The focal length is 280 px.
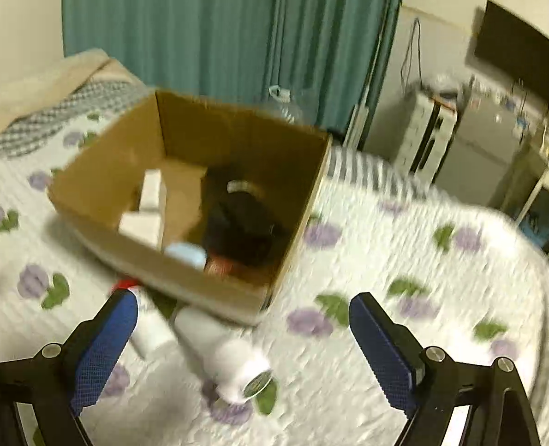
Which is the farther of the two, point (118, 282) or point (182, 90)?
point (182, 90)

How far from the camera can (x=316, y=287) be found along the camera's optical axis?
29.2 centimetres

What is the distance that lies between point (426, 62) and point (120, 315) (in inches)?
80.95

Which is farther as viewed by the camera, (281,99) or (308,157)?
(281,99)

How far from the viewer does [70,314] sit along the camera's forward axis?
0.728 ft

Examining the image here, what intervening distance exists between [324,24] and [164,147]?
75.68 inches

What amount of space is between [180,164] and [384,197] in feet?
0.951

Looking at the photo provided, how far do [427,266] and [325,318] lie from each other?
142 mm

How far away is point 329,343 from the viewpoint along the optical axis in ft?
0.780

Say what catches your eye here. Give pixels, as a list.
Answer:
- open brown cardboard box [291,226]
- red cap [125,284]

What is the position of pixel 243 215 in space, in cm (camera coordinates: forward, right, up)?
(26.8, -2.9, 0.7)

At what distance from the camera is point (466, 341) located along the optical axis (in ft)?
0.721

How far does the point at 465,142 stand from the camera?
129.6 centimetres

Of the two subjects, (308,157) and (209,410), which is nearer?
(209,410)

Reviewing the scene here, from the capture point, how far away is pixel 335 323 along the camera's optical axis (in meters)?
0.259

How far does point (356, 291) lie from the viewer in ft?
0.943

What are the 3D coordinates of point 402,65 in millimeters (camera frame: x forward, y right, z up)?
(1565, 895, 1035)

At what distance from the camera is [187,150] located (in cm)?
36.0
